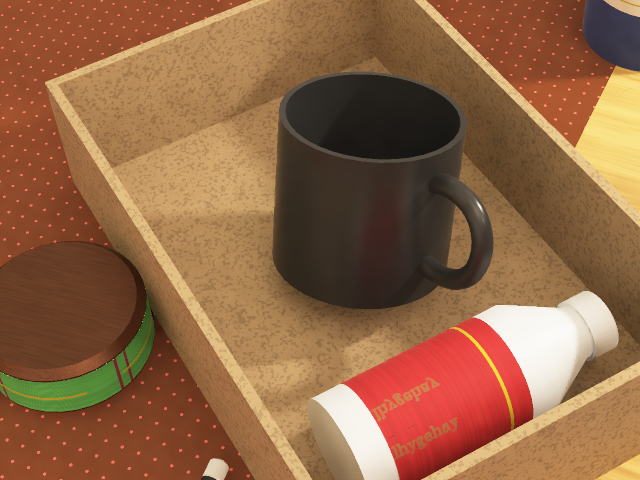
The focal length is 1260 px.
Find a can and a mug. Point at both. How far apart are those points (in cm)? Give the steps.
Can: pixel (71, 326), depth ≈ 59.8 cm
Mug: pixel (372, 205), depth ≈ 57.2 cm
Offset across the image ≈ 15.2 cm
Depth offset = 59.8 - 57.2 = 2.6 cm
Total distance = √(offset across the image² + depth offset²) = √(15.2² + 2.6²) = 15.4 cm
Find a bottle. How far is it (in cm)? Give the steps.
Pixel: (458, 389)
Edges: (324, 459), (611, 315)
Size in pixels = √((611 - 324)² + (459 - 315)²) = 321 px
Physical size ≈ 14.6 cm
Depth = focal length × physical size / size in pixels = 1260 × 14.6 / 321 = 57.3 cm
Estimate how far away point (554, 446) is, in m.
0.522
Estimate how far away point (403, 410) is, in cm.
53.4
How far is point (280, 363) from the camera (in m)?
0.617
